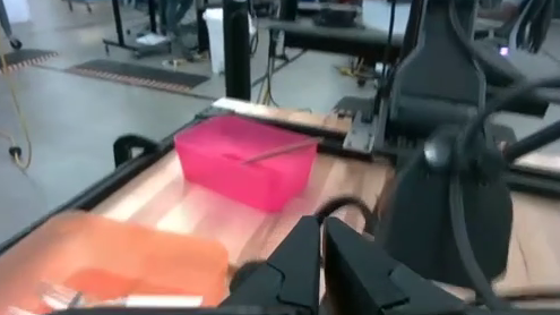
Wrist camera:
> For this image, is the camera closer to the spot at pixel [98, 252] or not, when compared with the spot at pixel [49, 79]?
Yep
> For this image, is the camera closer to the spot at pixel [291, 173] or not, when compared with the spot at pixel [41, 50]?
Yep
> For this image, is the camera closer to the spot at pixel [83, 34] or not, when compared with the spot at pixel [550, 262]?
Nope
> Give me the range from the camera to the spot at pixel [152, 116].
About 2.87 m
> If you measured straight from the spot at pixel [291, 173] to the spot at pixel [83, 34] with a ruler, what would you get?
About 5.41 m
